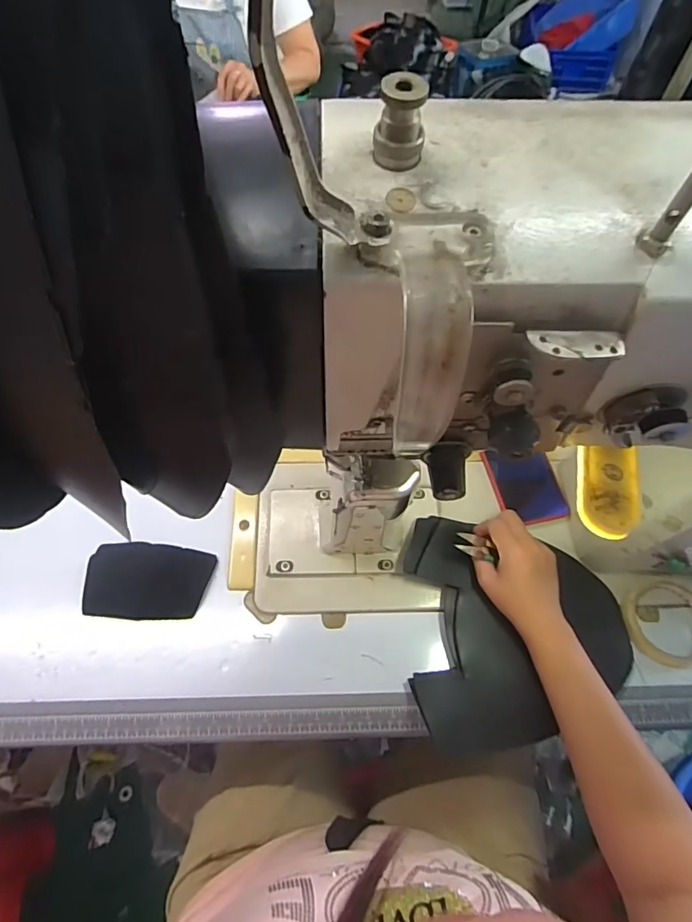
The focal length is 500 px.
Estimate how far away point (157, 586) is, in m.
0.549
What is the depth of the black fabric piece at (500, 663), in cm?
51.8
